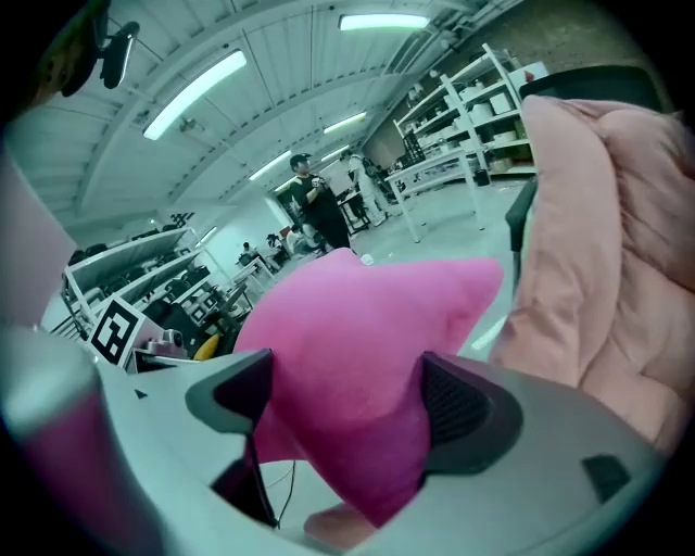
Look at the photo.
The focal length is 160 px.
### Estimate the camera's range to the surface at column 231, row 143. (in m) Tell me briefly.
The depth is 2.00 metres.

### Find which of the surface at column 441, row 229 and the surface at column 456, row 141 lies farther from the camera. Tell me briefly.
Farther: the surface at column 456, row 141

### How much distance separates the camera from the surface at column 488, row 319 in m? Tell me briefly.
Approximately 0.69 metres.

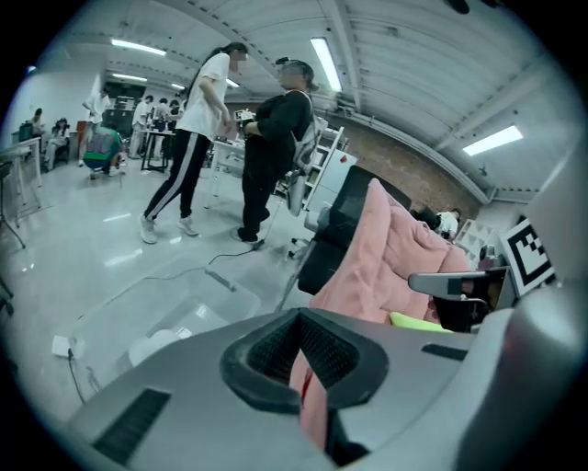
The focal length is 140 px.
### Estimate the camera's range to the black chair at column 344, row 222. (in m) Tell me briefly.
The depth is 0.81 metres.

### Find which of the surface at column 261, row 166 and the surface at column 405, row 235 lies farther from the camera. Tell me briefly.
Farther: the surface at column 261, row 166

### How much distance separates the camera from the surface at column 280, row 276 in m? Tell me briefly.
Approximately 1.10 metres.

